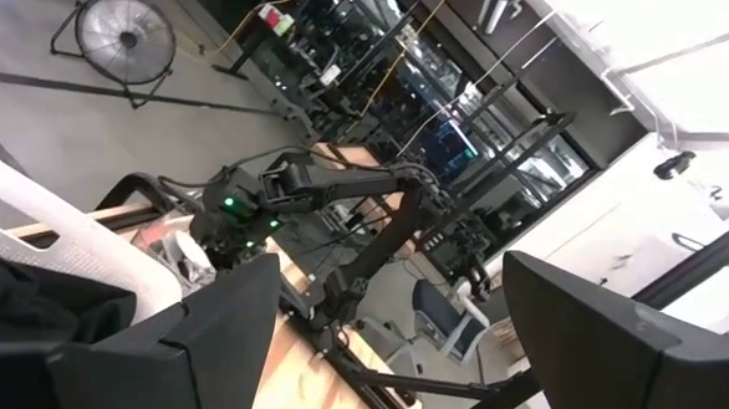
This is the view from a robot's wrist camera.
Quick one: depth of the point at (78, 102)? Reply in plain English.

The estimated depth of the point at (78, 102) from the camera is 2.27 metres.

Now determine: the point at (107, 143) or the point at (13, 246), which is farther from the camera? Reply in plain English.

Checking the point at (107, 143) against the point at (13, 246), the farther from the camera turns out to be the point at (107, 143).

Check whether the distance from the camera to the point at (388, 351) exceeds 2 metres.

Yes

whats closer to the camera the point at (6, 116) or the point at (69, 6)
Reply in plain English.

Between the point at (6, 116) and the point at (69, 6), the one more in the foreground is the point at (6, 116).

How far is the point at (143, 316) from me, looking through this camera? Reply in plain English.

The point at (143, 316) is at a depth of 0.38 metres.

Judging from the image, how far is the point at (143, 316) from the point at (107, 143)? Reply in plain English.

The direct distance between the point at (143, 316) and the point at (107, 143) works out to 2.27 metres.

